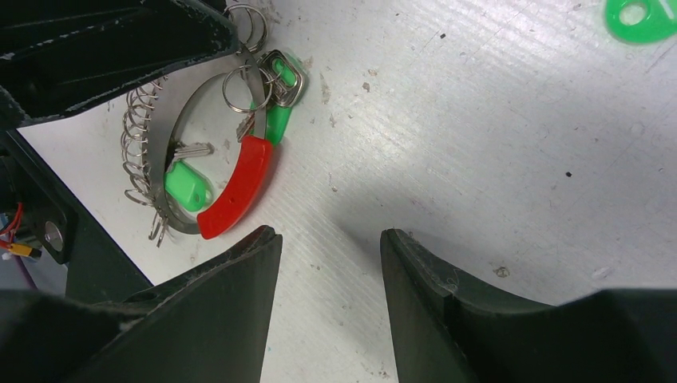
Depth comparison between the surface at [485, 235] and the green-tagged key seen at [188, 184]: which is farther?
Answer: the green-tagged key seen at [188, 184]
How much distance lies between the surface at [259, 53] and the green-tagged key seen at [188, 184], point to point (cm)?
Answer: 9.4 cm
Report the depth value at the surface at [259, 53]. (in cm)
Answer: 17.2 cm
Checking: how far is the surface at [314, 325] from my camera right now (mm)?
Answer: 198 mm
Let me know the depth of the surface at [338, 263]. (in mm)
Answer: 178 mm
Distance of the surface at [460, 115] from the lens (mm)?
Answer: 133 mm
